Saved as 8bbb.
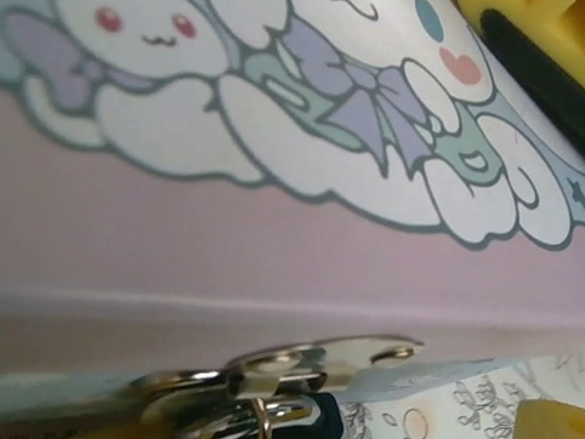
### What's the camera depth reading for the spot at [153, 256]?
About 1.6 inches.

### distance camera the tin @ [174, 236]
1.6 inches, roughly.

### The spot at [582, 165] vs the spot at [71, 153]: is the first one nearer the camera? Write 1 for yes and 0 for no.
0

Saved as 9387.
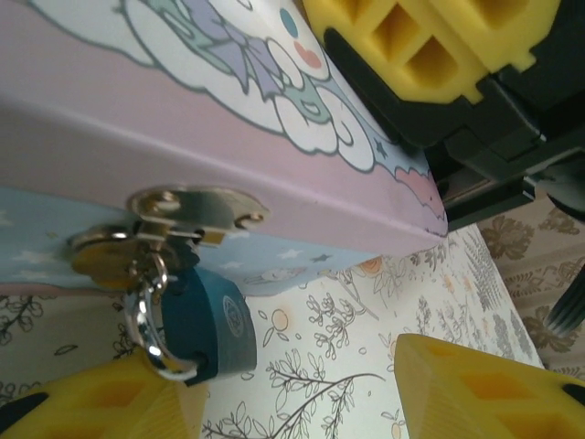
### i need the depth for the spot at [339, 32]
The camera is 3.3 inches from the spot at [339, 32].

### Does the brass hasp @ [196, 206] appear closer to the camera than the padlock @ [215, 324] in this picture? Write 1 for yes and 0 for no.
1

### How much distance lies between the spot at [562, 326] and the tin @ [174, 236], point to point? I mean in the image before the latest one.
That's roughly 2.0 inches.

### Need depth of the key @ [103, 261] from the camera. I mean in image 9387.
The camera is 2.5 inches from the key @ [103, 261].

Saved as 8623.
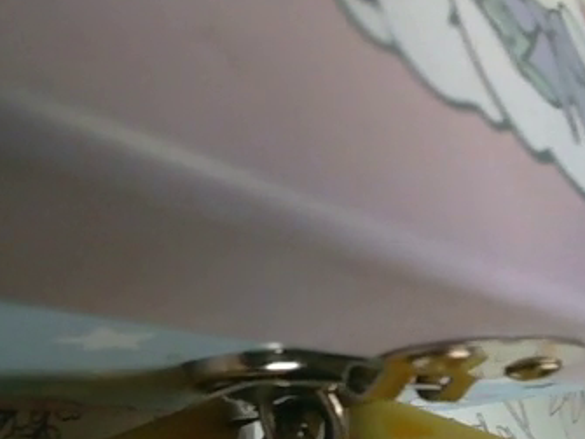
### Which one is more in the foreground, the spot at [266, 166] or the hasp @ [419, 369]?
The spot at [266, 166] is nearer the lens.

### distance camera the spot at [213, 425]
3.2 inches, roughly.

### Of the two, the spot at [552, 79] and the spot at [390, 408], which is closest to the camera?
The spot at [552, 79], by the look of it.

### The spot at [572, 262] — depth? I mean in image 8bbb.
Roughly 2.8 inches from the viewpoint.

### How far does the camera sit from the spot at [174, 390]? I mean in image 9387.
Estimated at 2.8 inches.

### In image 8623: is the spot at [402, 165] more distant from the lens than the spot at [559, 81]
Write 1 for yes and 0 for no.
0

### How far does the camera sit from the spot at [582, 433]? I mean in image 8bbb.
Looks like 2.9 inches.

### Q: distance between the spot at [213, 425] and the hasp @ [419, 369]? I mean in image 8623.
About 1.1 inches, straight-line.

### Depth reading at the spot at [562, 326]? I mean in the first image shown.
The camera is 2.6 inches from the spot at [562, 326].

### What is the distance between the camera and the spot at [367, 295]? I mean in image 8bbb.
1.9 inches or so.

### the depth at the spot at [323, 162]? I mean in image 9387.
2.5 inches.

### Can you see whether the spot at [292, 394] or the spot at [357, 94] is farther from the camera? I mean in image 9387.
I think the spot at [292, 394].

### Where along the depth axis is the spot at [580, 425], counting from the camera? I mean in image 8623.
Roughly 9.0 inches from the viewpoint.

